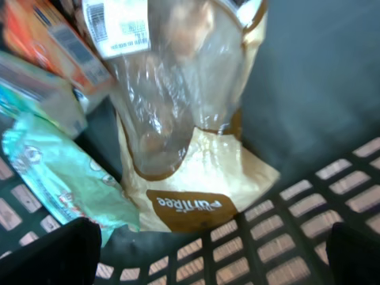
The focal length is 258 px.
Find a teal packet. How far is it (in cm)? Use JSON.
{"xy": [61, 169], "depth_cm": 18.9}
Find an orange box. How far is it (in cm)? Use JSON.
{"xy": [40, 34], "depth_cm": 16.7}
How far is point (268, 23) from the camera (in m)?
0.210
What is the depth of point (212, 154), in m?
0.172
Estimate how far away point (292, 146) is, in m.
0.238
